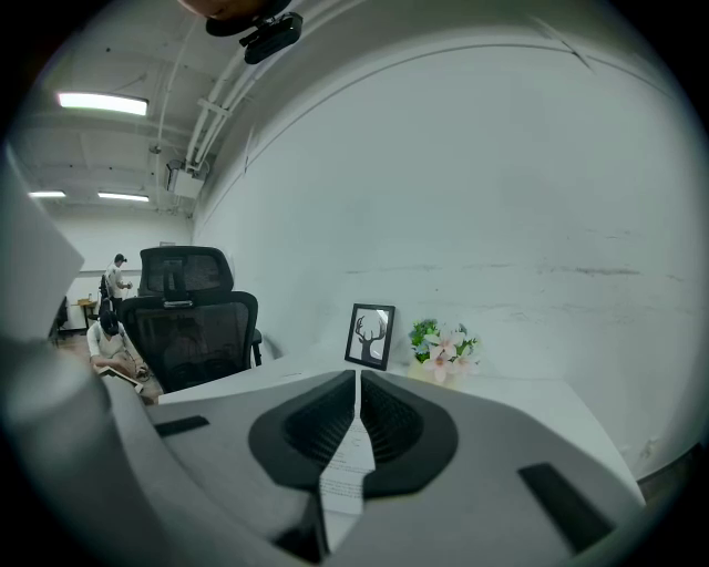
> Check whether the distance from the camera to the spot at pixel (x=212, y=342) is below 200 mm. Yes or no?
No.
> Distance between the spot at pixel (x=308, y=246) and the spot at pixel (x=212, y=342) please
Report lengths in mm.
569 mm.
> Is the spot at pixel (x=244, y=206) less than 2000 mm out from the lens? Yes or no?
Yes.
> Out of the spot at pixel (x=308, y=246) and the spot at pixel (x=232, y=281), which one is the farther away?
The spot at pixel (x=308, y=246).
> Judging from the image, how far is the spot at pixel (x=244, y=206) from the spot at pixel (x=374, y=271)? Report lengths in mm.
1374 mm.
> How far is the spot at pixel (x=513, y=276) from me, looking through this camera? Report lengths in mm.
347 mm.
> how far away is the spot at pixel (x=374, y=271) from the camera in this shot
Report lengths in mm.
570 mm.
